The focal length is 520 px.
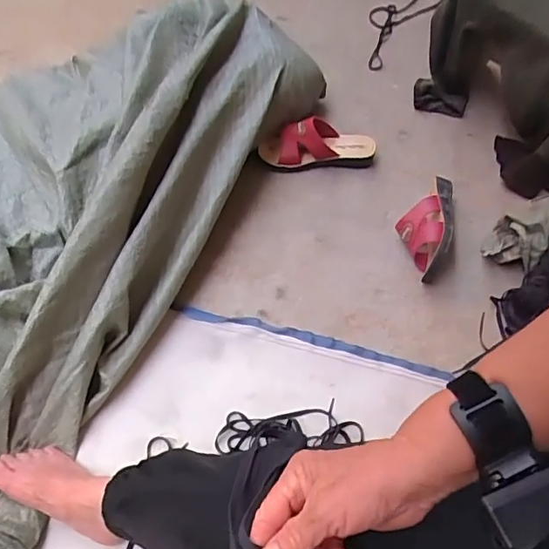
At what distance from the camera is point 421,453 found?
0.291 m

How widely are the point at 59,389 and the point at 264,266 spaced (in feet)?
1.263

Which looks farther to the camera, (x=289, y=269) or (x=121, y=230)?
(x=289, y=269)

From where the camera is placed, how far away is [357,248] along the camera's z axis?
0.976 meters

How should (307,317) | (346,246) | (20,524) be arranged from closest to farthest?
1. (20,524)
2. (307,317)
3. (346,246)

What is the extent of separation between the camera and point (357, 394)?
818 millimetres

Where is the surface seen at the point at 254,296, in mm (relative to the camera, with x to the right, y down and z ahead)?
(-33, 39, 899)

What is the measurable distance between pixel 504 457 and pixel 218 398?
0.555 meters

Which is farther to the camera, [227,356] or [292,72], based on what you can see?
[292,72]

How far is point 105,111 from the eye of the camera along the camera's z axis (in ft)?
3.161

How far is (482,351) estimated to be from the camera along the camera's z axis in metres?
0.850

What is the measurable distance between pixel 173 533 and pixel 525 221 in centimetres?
77.4

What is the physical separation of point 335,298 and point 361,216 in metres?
0.206

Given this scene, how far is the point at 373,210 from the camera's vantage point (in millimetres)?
1035

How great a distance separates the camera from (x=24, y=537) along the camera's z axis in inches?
26.18

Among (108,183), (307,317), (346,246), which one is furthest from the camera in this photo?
(346,246)

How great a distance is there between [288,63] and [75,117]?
416 millimetres

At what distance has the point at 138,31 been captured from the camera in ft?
3.504

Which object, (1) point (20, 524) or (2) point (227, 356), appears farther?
(2) point (227, 356)

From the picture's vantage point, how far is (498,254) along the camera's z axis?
0.916 meters

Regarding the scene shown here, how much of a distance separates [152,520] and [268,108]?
0.779 metres

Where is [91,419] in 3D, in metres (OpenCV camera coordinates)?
(-0.273, 0.218, 0.781)

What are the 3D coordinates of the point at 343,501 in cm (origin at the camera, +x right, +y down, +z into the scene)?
(4.0, 13.1, 28.8)
